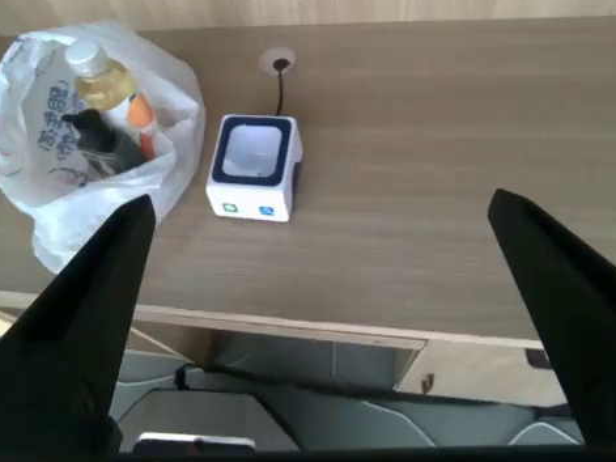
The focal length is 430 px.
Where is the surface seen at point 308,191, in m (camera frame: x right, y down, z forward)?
(-0.001, -0.049, 0.535)

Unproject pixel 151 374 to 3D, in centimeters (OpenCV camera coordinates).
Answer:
(-43.6, 39.9, 116.4)

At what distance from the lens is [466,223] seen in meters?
0.497

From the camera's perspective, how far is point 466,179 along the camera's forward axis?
0.523m

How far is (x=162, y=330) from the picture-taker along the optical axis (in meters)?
0.894

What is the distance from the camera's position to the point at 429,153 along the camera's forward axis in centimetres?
54.4

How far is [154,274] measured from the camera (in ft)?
1.640

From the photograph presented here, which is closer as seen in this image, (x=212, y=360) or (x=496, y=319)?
(x=496, y=319)

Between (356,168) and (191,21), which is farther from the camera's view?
(191,21)

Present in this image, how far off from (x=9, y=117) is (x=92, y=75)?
7.21 inches

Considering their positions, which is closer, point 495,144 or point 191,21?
point 495,144

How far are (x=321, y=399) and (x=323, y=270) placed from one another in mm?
714

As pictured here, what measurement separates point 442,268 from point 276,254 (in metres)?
0.186

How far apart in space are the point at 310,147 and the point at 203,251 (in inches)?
7.70

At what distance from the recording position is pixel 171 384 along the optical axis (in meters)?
1.146

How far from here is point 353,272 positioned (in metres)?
0.481

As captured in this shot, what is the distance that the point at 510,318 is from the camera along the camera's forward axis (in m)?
0.446

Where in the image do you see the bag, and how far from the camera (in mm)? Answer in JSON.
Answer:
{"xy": [84, 139], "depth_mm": 459}
